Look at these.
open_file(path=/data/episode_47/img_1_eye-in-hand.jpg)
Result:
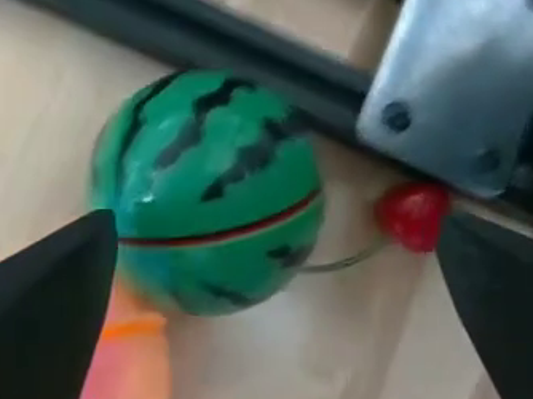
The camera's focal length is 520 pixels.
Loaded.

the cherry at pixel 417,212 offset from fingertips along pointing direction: 4.6 cm
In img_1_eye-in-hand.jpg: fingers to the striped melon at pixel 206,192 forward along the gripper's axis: 0.5 cm
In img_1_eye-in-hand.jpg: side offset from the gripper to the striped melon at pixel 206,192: left: 1.8 cm
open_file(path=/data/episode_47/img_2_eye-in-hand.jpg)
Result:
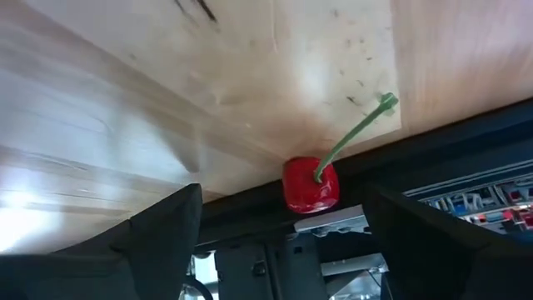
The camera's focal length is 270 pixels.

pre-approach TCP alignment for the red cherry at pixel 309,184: right: 0.6 cm, up: 0.8 cm
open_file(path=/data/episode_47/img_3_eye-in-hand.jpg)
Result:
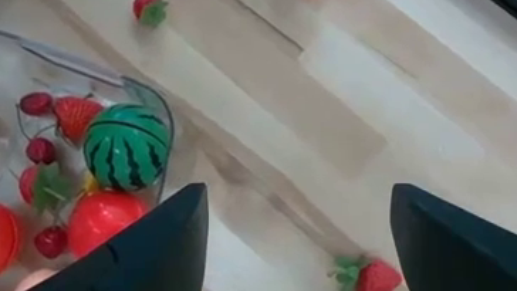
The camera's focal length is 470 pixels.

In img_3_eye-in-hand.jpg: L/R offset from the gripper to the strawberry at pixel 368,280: right: 5.9 cm
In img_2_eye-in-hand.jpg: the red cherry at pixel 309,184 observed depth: 10.1 cm
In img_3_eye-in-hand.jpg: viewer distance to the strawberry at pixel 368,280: 31.9 cm
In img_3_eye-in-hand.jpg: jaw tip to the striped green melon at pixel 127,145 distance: 22.4 cm
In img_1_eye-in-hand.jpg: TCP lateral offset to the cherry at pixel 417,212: right: 4.3 cm
